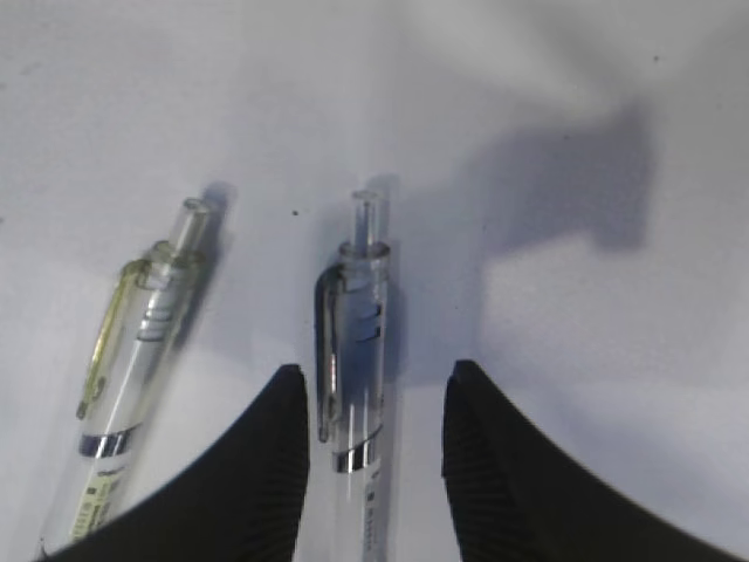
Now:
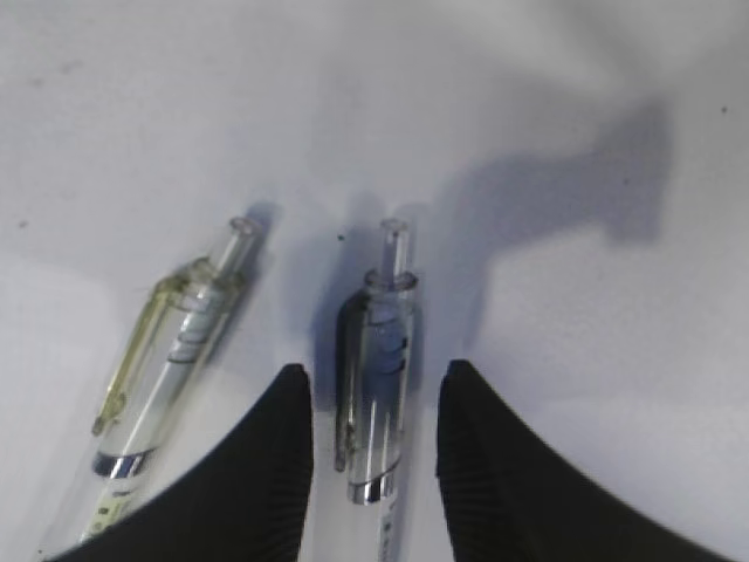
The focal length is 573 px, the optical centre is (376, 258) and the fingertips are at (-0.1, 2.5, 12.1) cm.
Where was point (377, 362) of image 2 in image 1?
[352, 330]
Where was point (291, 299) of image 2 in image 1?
[258, 275]
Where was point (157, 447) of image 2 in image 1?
[138, 425]
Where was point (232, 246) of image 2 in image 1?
[188, 225]
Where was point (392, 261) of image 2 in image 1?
[365, 231]
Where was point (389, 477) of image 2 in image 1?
[370, 444]
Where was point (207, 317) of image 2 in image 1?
[171, 295]
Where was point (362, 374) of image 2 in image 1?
[339, 343]
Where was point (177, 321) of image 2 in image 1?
[142, 300]
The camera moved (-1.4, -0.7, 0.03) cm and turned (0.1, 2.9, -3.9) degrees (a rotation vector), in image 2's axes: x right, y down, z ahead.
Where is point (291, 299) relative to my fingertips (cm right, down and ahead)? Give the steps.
Match in image 1: (258, 275)
Lens distortion: small
Corrected for the turn = (258, 275) rotated by (-0.1, -2.9, 3.9) degrees = (227, 267)
Shift in x = 227 - 291 = -64 px
Pixels from centre = 227 - 376 = -149 px
Depth = (focal length * move right - pixels from centre * move ahead) / shift = (573 * (-1.4) - (-149) * 0.03) / (-64) = (-802.2 - (-4.47)) / (-64) = -797.73 / (-64) = 12.5 cm
Right of the camera = (x - centre x) * depth / focal length = (291 - 376) * 12.5 / 573 = -1.9 cm
Down from the camera = (y - centre y) * depth / focal length = (299 - 258) * 12.5 / 573 = 0.9 cm
From the fingertips = (right, down, depth) - fingertips = (-1.9, 0.9, 12.5) - (-0.1, 2.5, 12.1) = (-1.8, -1.6, 0.4) cm
Between the fingers? maybe
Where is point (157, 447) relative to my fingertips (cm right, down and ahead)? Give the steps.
Match in image 1: (138, 425)
Lens distortion: small
Corrected for the turn = (138, 425) rotated by (-0.1, -2.9, 3.9) degrees = (92, 412)
Shift in x = 92 - 157 = -65 px
Pixels from centre = 92 - 376 = -284 px
Depth = (focal length * move right - pixels from centre * move ahead) / shift = (573 * (-1.4) - (-284) * 0.03) / (-65) = (-802.2 - (-8.52)) / (-65) = -793.68 / (-65) = 12.2 cm
Right of the camera = (x - centre x) * depth / focal length = (157 - 376) * 12.2 / 573 = -4.7 cm
Down from the camera = (y - centre y) * depth / focal length = (447 - 258) * 12.2 / 573 = 4.0 cm
From the fingertips = (right, down, depth) - fingertips = (-4.7, 4.0, 12.2) - (-0.1, 2.5, 12.1) = (-4.6, 1.5, 0.1) cm
Between the fingers? maybe
